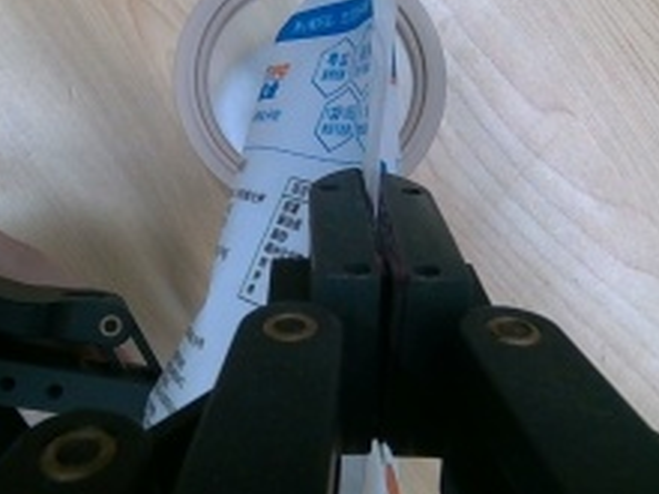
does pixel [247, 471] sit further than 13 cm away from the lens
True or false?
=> False.
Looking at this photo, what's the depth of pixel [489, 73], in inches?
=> 11.2 in.
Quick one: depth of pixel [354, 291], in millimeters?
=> 81 mm.
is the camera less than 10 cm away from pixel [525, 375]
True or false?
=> True.
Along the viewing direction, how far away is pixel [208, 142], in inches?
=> 7.2 in.
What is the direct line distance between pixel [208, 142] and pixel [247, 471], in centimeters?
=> 14.0 cm.
